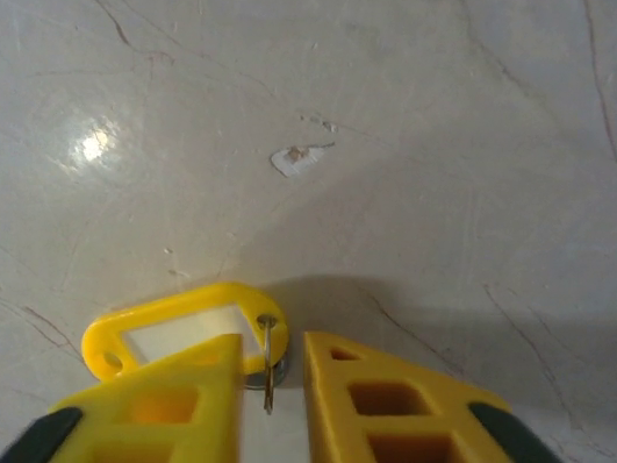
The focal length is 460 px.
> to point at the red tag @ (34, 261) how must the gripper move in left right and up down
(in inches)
Not in the image.
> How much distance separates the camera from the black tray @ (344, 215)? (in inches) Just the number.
Not in frame.
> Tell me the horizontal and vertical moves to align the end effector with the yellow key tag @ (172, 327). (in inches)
left: 0.9 and up: 0.0
